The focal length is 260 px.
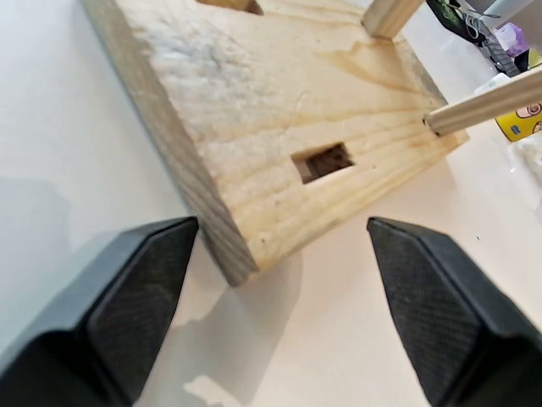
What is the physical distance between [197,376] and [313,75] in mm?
130

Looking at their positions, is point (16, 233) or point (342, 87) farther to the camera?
point (342, 87)

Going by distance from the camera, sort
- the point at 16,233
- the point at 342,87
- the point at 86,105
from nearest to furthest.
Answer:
the point at 16,233 → the point at 86,105 → the point at 342,87

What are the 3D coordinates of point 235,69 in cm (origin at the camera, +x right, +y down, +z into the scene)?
(-1.5, -5.5, 9.7)

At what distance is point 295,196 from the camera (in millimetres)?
92

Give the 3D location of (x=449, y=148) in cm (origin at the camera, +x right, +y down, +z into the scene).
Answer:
(12.4, -4.8, 18.4)

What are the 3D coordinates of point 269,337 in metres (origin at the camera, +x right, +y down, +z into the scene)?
(-0.002, 0.044, 0.094)

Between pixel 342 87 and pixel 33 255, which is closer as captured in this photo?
pixel 33 255

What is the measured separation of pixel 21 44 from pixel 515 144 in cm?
62.1

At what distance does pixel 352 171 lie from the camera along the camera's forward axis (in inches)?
4.49

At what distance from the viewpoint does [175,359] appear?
7.5 cm

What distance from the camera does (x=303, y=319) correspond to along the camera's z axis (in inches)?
4.08

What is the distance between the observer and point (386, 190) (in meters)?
0.12

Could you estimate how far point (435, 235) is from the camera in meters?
0.07

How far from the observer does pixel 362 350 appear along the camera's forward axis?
0.364ft

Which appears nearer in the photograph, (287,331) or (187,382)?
(187,382)

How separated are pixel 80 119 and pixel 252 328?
3.60 inches

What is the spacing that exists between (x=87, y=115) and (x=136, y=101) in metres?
0.02

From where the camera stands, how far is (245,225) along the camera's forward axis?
0.08 meters

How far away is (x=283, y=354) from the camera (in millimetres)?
94

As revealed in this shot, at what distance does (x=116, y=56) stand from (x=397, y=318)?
13.4cm

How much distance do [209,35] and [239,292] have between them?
0.10 meters

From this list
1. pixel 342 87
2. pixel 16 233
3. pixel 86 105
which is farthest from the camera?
pixel 342 87
